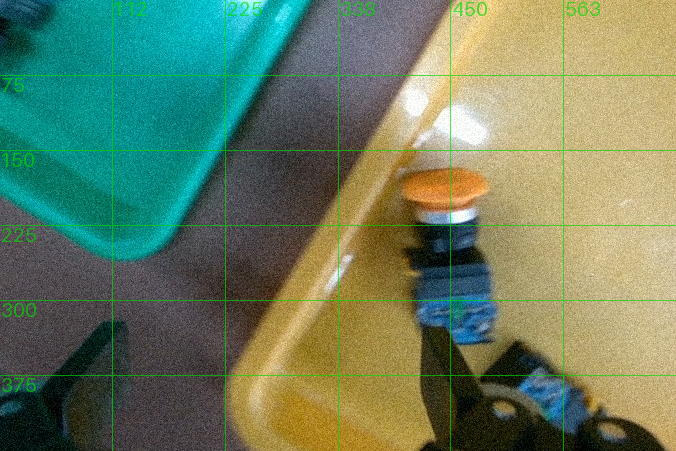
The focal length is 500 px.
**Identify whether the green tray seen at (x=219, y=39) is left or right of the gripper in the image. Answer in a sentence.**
In this image, the green tray seen at (x=219, y=39) sits on the gripper's left.

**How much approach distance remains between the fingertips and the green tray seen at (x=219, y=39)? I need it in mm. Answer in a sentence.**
The along-axis distance from the fingertips to the green tray seen at (x=219, y=39) works out to 98 mm.

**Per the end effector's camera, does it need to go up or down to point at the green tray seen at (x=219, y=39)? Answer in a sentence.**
In my own camera frame, to point at the green tray seen at (x=219, y=39) I have to go up.

